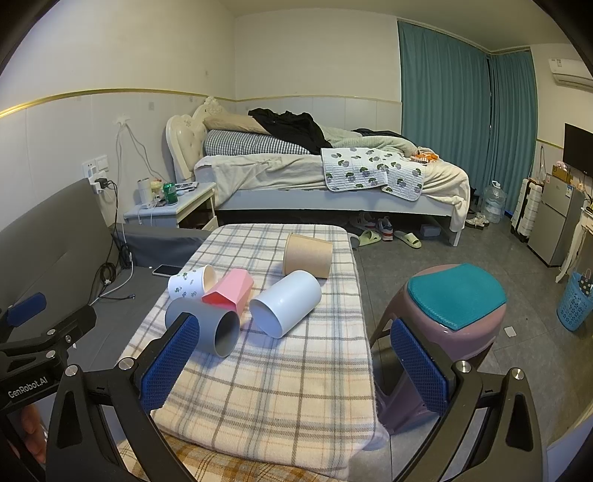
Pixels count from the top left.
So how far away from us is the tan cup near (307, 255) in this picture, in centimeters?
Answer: approximately 41.9 cm
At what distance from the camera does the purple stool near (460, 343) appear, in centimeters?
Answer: approximately 35.0 cm
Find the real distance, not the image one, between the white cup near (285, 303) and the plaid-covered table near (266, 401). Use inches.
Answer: approximately 5.5 in
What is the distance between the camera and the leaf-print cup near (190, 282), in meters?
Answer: approximately 0.360 m
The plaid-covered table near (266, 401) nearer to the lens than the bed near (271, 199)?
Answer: yes
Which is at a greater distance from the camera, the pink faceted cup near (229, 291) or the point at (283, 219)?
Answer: the point at (283, 219)
